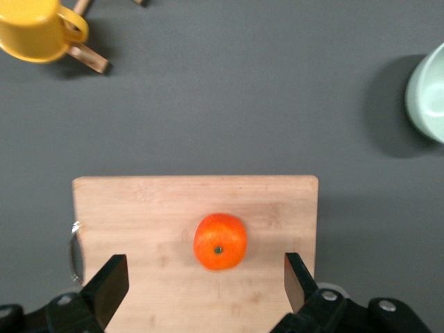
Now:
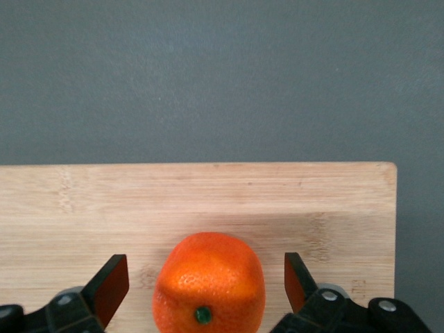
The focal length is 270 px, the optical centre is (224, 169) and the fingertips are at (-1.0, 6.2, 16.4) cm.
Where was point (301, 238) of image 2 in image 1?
[266, 215]
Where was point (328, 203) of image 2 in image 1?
[281, 198]
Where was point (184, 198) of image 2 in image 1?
[205, 195]
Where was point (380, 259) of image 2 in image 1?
[308, 227]
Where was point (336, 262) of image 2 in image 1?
[285, 228]
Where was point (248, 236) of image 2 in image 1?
[238, 215]
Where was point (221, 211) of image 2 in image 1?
[224, 202]
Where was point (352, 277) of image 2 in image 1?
[293, 236]
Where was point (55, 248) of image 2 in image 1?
[135, 221]
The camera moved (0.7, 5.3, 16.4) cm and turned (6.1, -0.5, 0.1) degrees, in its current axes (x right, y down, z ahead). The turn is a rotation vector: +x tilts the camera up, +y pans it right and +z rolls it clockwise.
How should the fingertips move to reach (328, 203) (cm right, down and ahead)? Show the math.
In image 1: (281, 198)
Lens distortion: small
Without the rotation = (281, 198) rotated by (-6.1, 0.5, -0.1) degrees = (285, 228)
Shift in x = 285 - 328 = -43 px
Pixels from centre = 285 - 224 = 61 px
Depth = (focal length × move right - pixels from centre × move ahead) / shift = (270 × 0.7 - 61 × 16.4) / (-43) = (189 - 1000.4) / (-43) = -811.4 / (-43) = 18.9 cm
Right of the camera = (x - centre x) × depth / focal length = (328 - 224) × 18.9 / 270 = 7.3 cm
Down from the camera = (y - centre y) × depth / focal length = (203 - 169) × 18.9 / 270 = 2.4 cm
From the fingertips = (right, down, depth) - fingertips = (7.3, 2.4, 18.9) - (-1.0, 6.2, 16.4) = (8.3, -3.8, 2.5) cm
Is that point where the fingertips would close? no
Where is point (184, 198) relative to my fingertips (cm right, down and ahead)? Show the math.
In image 1: (205, 195)
Lens distortion: small
Without the rotation = (205, 195) rotated by (-6.1, 0.5, -0.1) degrees = (207, 224)
Shift in y = 224 - 198 = 26 px
Pixels from centre = 224 - 169 = 55 px
Depth = (focal length × move down - pixels from centre × move ahead) / shift = (270 × 5.3 - 55 × 16.4) / 26 = (1431 - 902) / 26 = 529 / 26 = 20.3 cm
Right of the camera = (x - centre x) × depth / focal length = (184 - 224) × 20.3 / 270 = -3.0 cm
Down from the camera = (y - centre y) × depth / focal length = (198 - 169) × 20.3 / 270 = 2.2 cm
From the fingertips = (right, down, depth) - fingertips = (-3.0, 2.2, 20.3) - (-1.0, 6.2, 16.4) = (-2.0, -4.0, 3.9) cm
Is that point where the fingertips would close? no
